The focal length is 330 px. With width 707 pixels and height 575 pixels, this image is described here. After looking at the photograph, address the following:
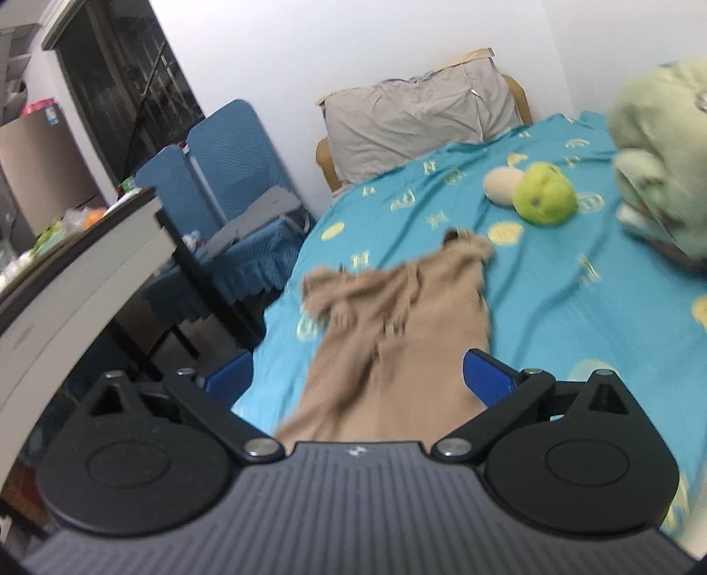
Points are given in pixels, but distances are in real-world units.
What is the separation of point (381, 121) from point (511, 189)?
2.058ft

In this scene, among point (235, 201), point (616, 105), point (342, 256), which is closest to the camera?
point (616, 105)

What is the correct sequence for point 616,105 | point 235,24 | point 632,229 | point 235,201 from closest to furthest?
point 616,105, point 632,229, point 235,24, point 235,201

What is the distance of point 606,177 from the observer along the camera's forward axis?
535 mm

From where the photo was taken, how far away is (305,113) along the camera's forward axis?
4.085 ft

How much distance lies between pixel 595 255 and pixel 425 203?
1.394ft

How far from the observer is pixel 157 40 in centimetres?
114.0

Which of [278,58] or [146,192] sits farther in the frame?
[278,58]

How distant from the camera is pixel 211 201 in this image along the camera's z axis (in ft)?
4.95

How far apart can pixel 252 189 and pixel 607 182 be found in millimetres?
1360

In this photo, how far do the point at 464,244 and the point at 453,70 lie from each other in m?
0.87

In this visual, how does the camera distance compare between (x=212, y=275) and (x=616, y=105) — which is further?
(x=212, y=275)

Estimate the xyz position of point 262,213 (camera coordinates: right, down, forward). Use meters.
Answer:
(-0.390, -0.249, 1.268)

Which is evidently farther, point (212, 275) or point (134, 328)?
point (134, 328)

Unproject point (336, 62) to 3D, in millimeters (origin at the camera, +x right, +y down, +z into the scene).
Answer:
(-90, -841, 1105)

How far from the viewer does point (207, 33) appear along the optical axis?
105.4 cm

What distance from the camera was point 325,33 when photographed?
1039mm

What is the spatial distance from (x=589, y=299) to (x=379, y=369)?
0.959ft

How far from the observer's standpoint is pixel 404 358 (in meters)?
0.38

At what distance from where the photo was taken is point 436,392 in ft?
1.04

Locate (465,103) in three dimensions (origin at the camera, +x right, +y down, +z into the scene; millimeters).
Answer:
(351, -573, 951)

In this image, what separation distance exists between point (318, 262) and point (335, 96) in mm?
699

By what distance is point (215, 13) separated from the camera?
0.99 m
